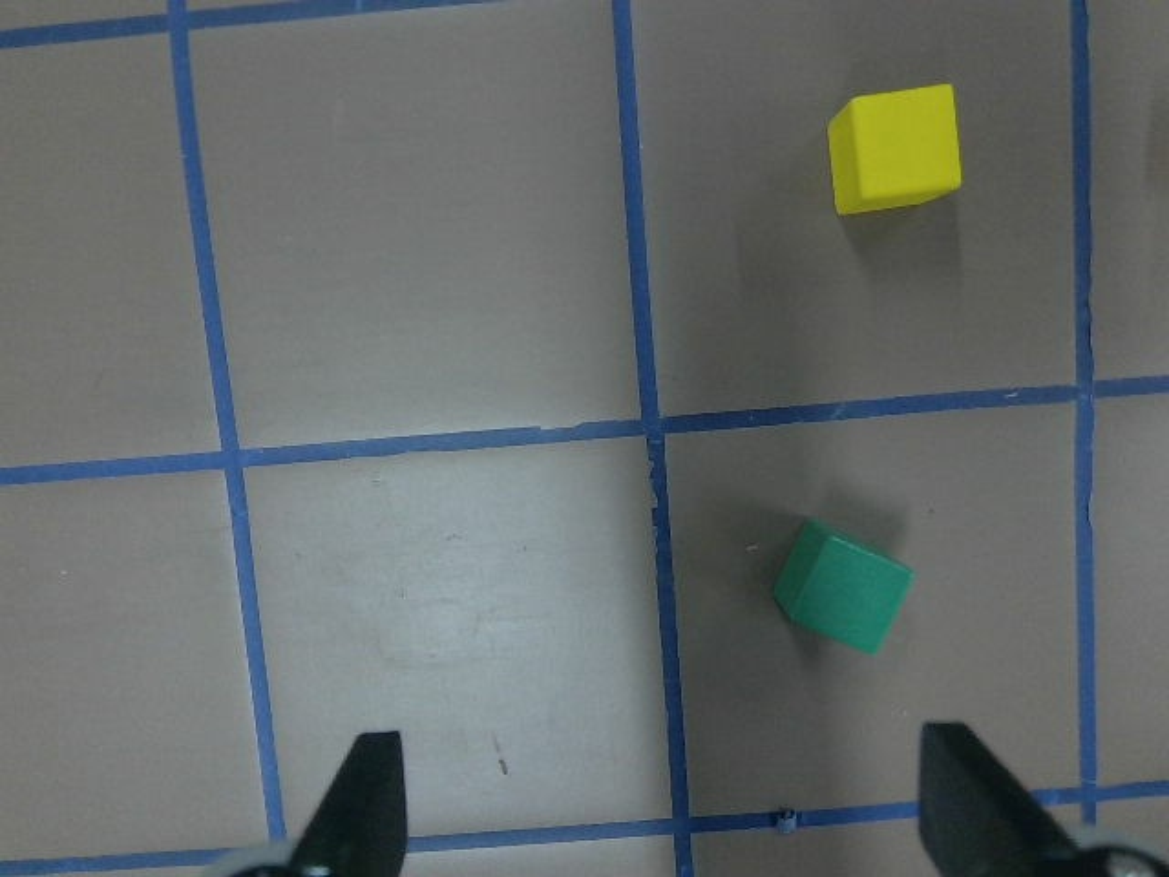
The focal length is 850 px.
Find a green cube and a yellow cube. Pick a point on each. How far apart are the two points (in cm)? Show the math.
Green cube: pixel (837, 585), depth ≈ 43.7 cm
Yellow cube: pixel (895, 137), depth ≈ 41.5 cm
Difference across the image ≈ 22.4 cm
Depth difference = 43.7 - 41.5 = 2.2 cm
Total distance = √(difference across the image² + depth difference²) = √(22.4² + 2.2²) = 22.5 cm
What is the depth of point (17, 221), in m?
0.47
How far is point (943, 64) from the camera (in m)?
0.46
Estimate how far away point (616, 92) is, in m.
0.46
